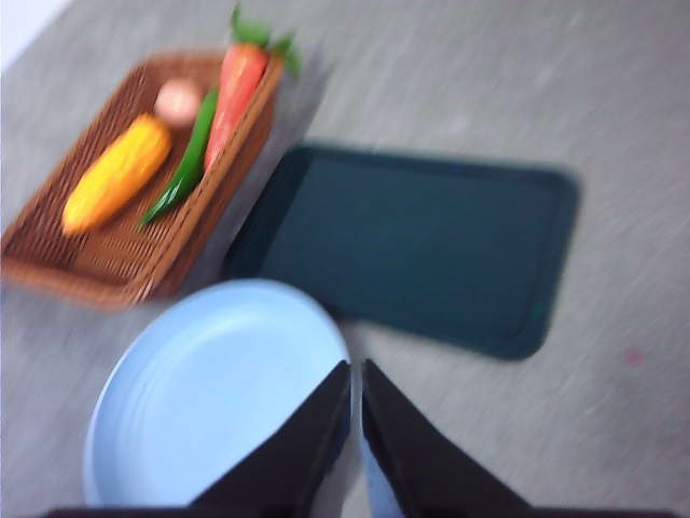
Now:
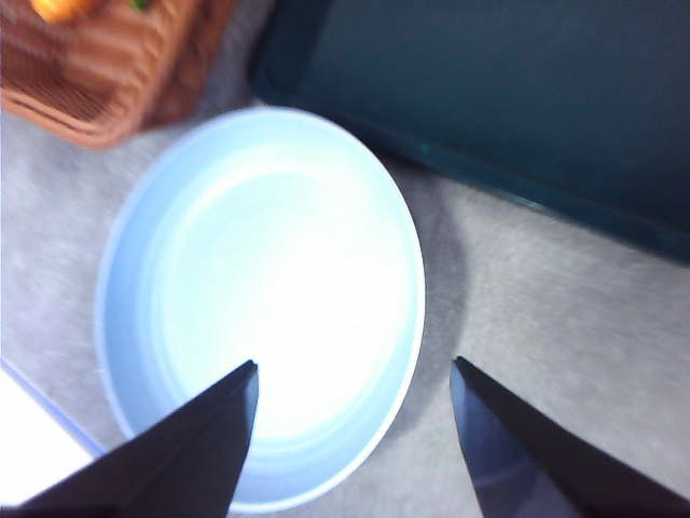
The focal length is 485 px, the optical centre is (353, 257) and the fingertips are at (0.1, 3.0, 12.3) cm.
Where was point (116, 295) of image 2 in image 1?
[109, 420]
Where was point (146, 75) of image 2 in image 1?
[152, 264]
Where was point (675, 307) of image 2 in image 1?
[501, 385]
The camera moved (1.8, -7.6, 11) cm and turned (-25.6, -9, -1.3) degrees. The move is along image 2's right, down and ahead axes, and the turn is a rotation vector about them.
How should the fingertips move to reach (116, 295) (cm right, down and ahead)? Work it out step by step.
Same point in image 1: (109, 420)
Lens distortion: small
Without the rotation = (109, 420) rotated by (25.6, 9, 1.3) degrees = (206, 190)
Parallax in y = 190 - 295 = -105 px
Pixels from centre = 190 - 257 = -67 px
Depth = (focal length * move down - pixels from centre * move ahead) / parallax = (485 * (-7.6) - (-67) * 11) / (-105) = (-3686 - (-737)) / (-105) = -2949 / (-105) = 28.1 cm
Right of the camera = (x - centre x) * depth / focal length = (116 - 353) * 28.1 / 485 = -13.7 cm
Down from the camera = (y - centre y) * depth / focal length = (295 - 257) * 28.1 / 485 = 2.2 cm
From the fingertips = (right, down, depth) - fingertips = (-13.7, 2.2, 28.1) - (0.1, 3.0, 12.3) = (-13.8, -0.8, 15.8) cm
Would closing now pinch that exact spot? no
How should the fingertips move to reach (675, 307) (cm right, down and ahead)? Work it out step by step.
Same point in image 1: (501, 385)
Lens distortion: small
Without the rotation = (501, 385) rotated by (25.6, 9, 1.3) degrees = (586, 169)
Parallax in y = 169 - 307 = -138 px
Pixels from centre = 169 - 257 = -88 px
Depth = (focal length * move down - pixels from centre * move ahead) / parallax = (485 * (-7.6) - (-88) * 11) / (-138) = (-3686 - (-968)) / (-138) = -2718 / (-138) = 19.7 cm
Right of the camera = (x - centre x) * depth / focal length = (675 - 353) * 19.7 / 485 = 13.1 cm
Down from the camera = (y - centre y) * depth / focal length = (307 - 257) * 19.7 / 485 = 2.0 cm
From the fingertips = (right, down, depth) - fingertips = (13.1, 2.0, 19.7) - (0.1, 3.0, 12.3) = (13.0, -1.0, 7.4) cm
Would closing now pinch that exact spot? no
